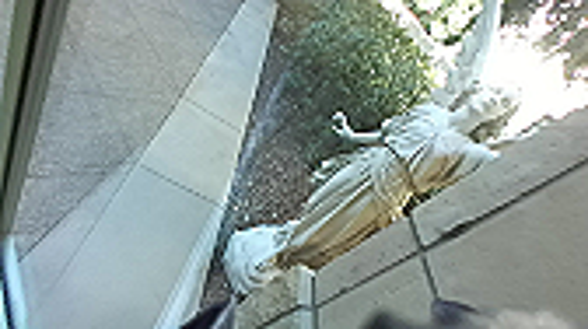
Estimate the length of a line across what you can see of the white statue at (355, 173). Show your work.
Physical span ~ 124.0 cm
Endpoints: (226, 256), (489, 88)
Apparent span = sqrt((489 - 226)**2 + (256 - 88)**2) = 312 px
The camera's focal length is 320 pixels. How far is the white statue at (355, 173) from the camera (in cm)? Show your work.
Distance from the camera = focal length * physical span / apparent span = 320 * 124.0 / 312 = 127.2 cm
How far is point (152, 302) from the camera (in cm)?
117.2
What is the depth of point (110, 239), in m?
1.19
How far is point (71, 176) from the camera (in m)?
1.16
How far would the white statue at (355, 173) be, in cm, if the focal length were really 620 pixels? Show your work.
Distance from the camera = focal length * physical span / apparent span = 620 * 124.0 / 312 = 246.4 cm
